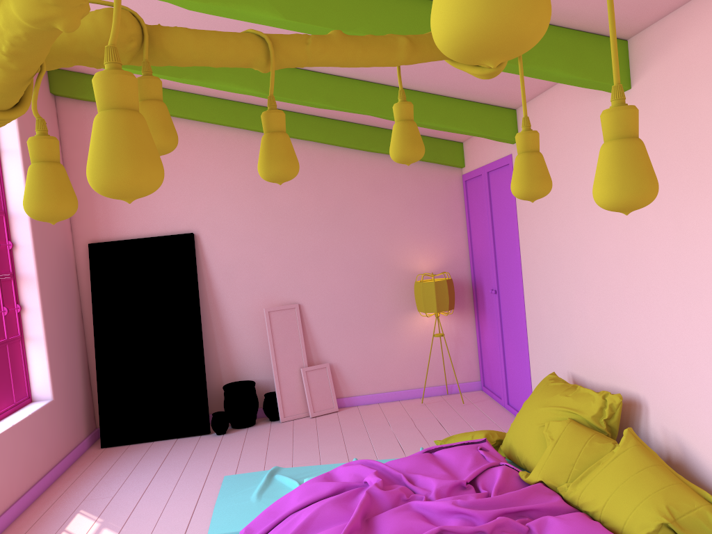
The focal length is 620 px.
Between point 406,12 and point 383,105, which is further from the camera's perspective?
point 383,105

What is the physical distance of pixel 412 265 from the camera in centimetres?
725

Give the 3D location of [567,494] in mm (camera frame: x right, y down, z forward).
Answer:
(1198, 1248, 3490)

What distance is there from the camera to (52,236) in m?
6.31

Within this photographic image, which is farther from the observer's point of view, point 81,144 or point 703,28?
point 81,144

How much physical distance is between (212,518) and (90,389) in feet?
10.1

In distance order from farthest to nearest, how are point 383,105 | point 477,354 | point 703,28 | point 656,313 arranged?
point 477,354 > point 383,105 > point 656,313 > point 703,28

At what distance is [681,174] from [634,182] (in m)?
2.58

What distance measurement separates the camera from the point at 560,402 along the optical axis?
13.5ft

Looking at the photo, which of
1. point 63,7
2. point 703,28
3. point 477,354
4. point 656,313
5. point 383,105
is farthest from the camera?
point 477,354

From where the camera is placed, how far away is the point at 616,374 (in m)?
4.11

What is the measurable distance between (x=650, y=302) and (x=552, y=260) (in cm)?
137

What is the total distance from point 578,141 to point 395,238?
10.3 ft

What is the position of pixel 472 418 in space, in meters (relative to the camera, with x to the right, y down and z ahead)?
(1.19, 1.48, 6.32)

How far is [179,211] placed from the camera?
6971 mm

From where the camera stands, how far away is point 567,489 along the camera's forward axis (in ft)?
11.6

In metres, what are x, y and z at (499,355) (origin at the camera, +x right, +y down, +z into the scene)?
(1.53, 0.87, 6.56)

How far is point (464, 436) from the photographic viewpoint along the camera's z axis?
496 centimetres

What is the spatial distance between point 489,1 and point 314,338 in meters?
6.79

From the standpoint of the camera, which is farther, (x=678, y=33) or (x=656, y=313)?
(x=656, y=313)

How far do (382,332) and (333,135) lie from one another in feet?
7.65

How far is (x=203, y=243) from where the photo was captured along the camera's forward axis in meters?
7.01

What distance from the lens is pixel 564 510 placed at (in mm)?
3399
